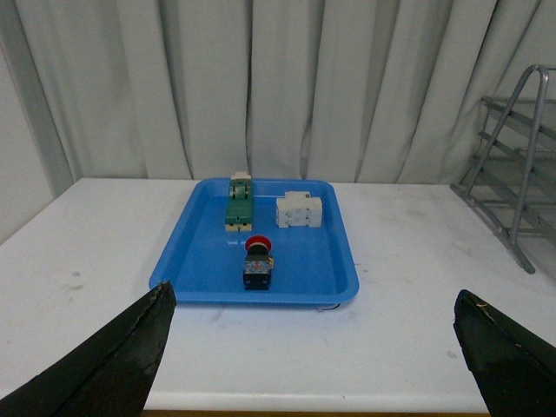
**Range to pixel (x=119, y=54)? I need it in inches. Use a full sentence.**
Pixel (x=119, y=54) is at a depth of 23.1in.

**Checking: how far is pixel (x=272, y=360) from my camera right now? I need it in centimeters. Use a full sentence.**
From where the picture was taken, pixel (x=272, y=360) is about 37.3cm away.

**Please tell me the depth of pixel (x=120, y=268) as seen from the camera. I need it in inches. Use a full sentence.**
From where the picture was taken, pixel (x=120, y=268) is about 19.5in away.

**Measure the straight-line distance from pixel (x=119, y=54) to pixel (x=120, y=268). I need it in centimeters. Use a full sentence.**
Pixel (x=119, y=54) and pixel (x=120, y=268) are 36.5cm apart.

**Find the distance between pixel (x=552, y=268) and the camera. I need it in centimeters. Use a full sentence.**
Looking through the camera, pixel (x=552, y=268) is about 50.8cm away.

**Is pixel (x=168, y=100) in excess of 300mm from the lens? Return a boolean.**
true

